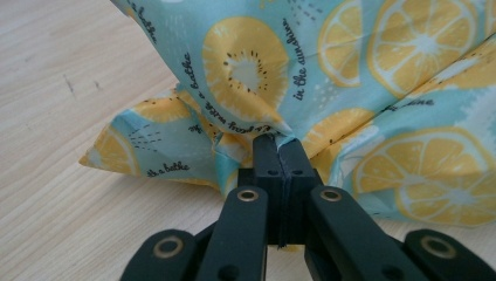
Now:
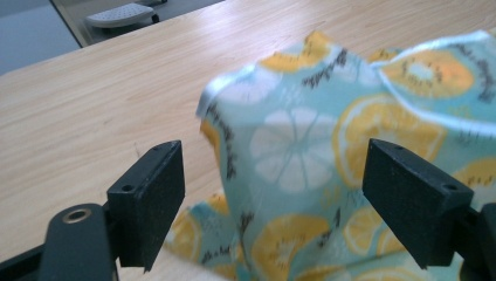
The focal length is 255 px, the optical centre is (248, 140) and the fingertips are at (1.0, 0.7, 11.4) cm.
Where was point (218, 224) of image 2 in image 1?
[155, 138]
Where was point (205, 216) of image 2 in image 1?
[134, 128]
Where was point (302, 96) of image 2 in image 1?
out of view
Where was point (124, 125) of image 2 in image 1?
[50, 60]
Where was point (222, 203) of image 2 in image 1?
[159, 106]
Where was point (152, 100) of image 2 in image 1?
[81, 30]
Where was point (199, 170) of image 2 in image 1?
[138, 89]
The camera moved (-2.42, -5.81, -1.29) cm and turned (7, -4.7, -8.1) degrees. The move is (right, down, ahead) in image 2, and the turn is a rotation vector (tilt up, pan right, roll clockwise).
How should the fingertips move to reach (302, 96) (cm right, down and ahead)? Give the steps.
Match in image 1: out of view, so can't triangulate
Estimated depth: about 13.4 cm
Right of the camera = (x - centre x) * depth / focal length = (302 - 248) * 13.4 / 255 = 2.8 cm
Down from the camera = (y - centre y) * depth / focal length = (96 - 140) * 13.4 / 255 = -2.3 cm
Offset = (right, down, depth) - fingertips = (2.8, -2.3, 13.4) - (1.0, 0.7, 11.4) = (1.8, -3.0, 2.0) cm
Is that point where the fingertips would close? no
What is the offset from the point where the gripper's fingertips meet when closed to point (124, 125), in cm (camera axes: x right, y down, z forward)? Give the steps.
Match in image 1: (50, 60)
Lens distortion: small
Without the rotation = (50, 60) rotated by (-7, 4.7, 8.1) degrees = (97, 73)
Parallax in y = 73 - 125 = -52 px
Pixels from centre = 73 - 140 = -67 px
Depth = (focal length * move down - pixels from centre * move ahead) / parallax = (255 * (-5.81) - (-67) * (-1.29)) / (-52) = (-1481.55 - 86.43) / (-52) = -1567.98 / (-52) = 30.2 cm
Right of the camera = (x - centre x) * depth / focal length = (124 - 248) * 30.2 / 255 = -14.7 cm
Down from the camera = (y - centre y) * depth / focal length = (125 - 140) * 30.2 / 255 = -1.8 cm
Offset = (right, down, depth) - fingertips = (-14.7, -1.8, 30.2) - (1.0, 0.7, 11.4) = (-15.7, -2.5, 18.8) cm
Is that point where the fingertips would close? no
